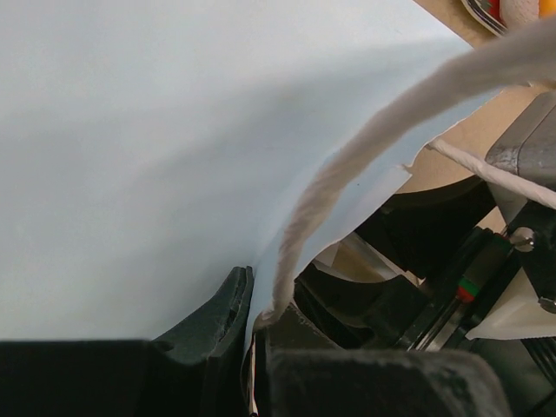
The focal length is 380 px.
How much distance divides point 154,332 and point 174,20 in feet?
0.533

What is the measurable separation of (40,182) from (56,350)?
0.188 metres

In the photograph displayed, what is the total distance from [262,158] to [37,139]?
0.114 m

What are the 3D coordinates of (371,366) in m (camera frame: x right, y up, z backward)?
(0.008, -0.014, -0.033)

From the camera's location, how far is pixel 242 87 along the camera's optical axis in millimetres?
196

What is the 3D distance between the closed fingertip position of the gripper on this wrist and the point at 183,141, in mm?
89

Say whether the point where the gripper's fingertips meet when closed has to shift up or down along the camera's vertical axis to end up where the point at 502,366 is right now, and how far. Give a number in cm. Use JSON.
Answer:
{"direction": "down", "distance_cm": 3.5}

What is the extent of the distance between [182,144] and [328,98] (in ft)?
0.263

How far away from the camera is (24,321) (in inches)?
7.27

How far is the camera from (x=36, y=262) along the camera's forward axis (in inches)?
7.39

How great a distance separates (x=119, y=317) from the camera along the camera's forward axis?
7.67 inches

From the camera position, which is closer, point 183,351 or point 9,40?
point 183,351

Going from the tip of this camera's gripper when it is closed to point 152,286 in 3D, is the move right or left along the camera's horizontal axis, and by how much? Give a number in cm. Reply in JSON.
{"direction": "left", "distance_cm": 5.8}

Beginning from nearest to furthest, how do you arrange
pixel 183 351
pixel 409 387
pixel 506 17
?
pixel 409 387 < pixel 183 351 < pixel 506 17

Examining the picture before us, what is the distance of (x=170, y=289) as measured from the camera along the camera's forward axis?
197mm

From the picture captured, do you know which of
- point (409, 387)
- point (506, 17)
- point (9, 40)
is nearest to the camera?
point (409, 387)

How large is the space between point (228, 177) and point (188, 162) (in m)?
0.023

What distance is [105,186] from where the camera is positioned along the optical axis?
19.4cm

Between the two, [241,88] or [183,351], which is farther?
[241,88]

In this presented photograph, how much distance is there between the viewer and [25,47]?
0.585ft

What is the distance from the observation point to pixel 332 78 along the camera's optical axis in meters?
0.192

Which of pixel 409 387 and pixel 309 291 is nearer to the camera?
pixel 409 387

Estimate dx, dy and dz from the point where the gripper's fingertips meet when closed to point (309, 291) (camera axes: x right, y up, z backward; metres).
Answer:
(0.023, -0.014, -0.030)

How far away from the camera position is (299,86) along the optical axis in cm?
19.4

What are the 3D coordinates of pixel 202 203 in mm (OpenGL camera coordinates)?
(-40, 2, -198)

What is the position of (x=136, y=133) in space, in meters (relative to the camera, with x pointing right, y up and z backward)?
(-0.074, 0.039, -0.195)

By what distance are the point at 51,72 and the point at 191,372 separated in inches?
7.65
